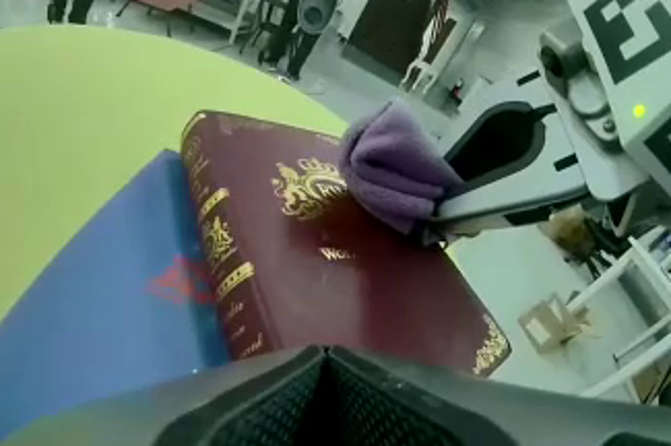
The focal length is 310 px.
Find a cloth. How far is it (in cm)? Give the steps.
Position in the image: (395, 166)
Endpoints: (358, 120), (431, 220)
Size in the image = √((431 − 358)² + (220 − 120)²) = 124 px
Real size ≈ 7.9 cm
Depth = focal length × real size / size in the image = 310 × 7.9 / 124 = 19.8 cm
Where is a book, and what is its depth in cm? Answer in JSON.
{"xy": [343, 294], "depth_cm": 15.3}
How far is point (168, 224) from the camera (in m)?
0.17
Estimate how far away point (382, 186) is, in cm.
19.2
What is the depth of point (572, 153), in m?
0.14
